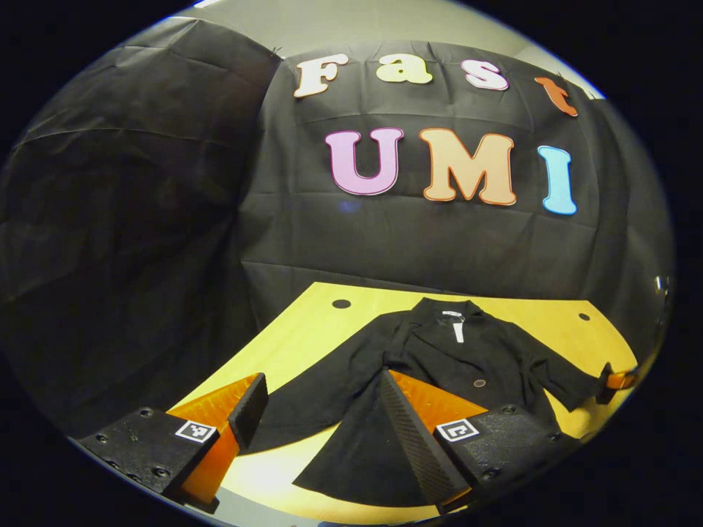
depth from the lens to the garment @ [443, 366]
Roughly 344 millimeters from the viewpoint.
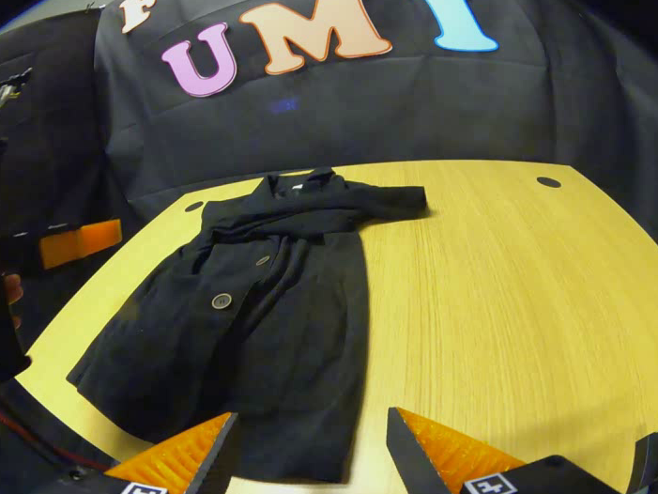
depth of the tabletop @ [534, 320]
Roughly 248 millimeters from the viewpoint.
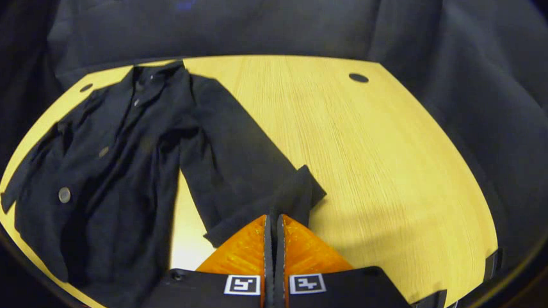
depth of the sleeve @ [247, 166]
Roughly 256 millimeters from the viewpoint.
